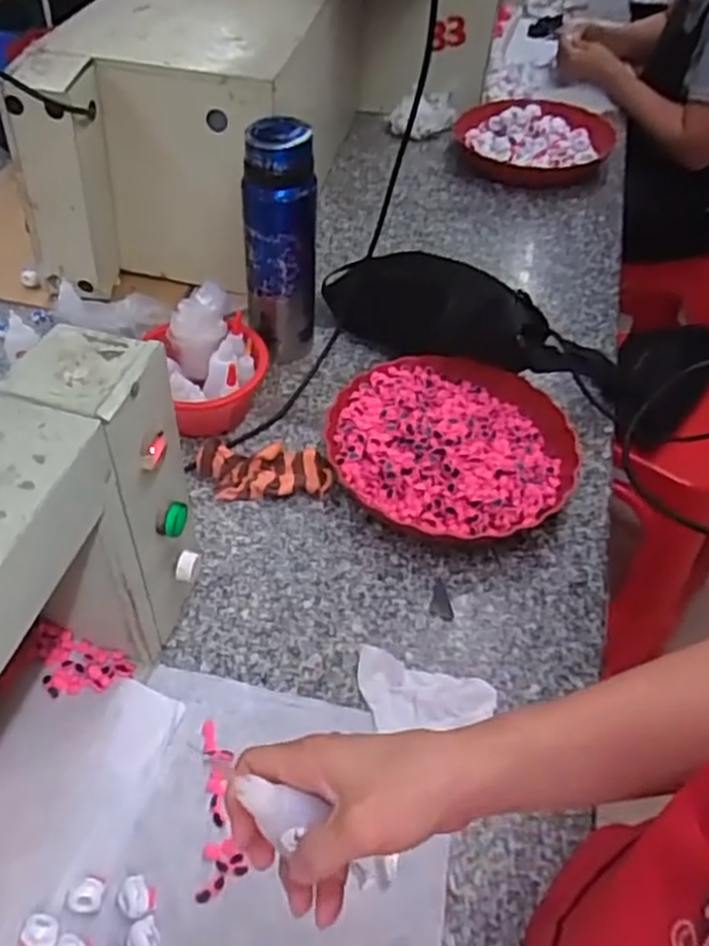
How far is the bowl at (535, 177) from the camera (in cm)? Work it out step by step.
Edges: (453, 136), (618, 136)
Real size ≈ 27.0 cm
Apparent size = 618 − 453 = 165 px
Focal length ≈ 750 px
Distance = focal length × real size ÷ apparent size = 750 × 27.0 ÷ 165 = 122.7 cm
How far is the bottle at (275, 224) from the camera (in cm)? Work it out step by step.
Edges: (278, 115), (278, 364)
Real size ≈ 28.0 cm
Apparent size = 364 − 115 = 249 px
Distance = focal length × real size ÷ apparent size = 750 × 28.0 ÷ 249 = 84.3 cm
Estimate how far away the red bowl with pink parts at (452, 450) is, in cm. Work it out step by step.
Edges: (324, 450), (578, 450)
Real size ≈ 26.5 cm
Apparent size = 578 − 324 = 254 px
Distance = focal length × real size ÷ apparent size = 750 × 26.5 ÷ 254 = 78.2 cm
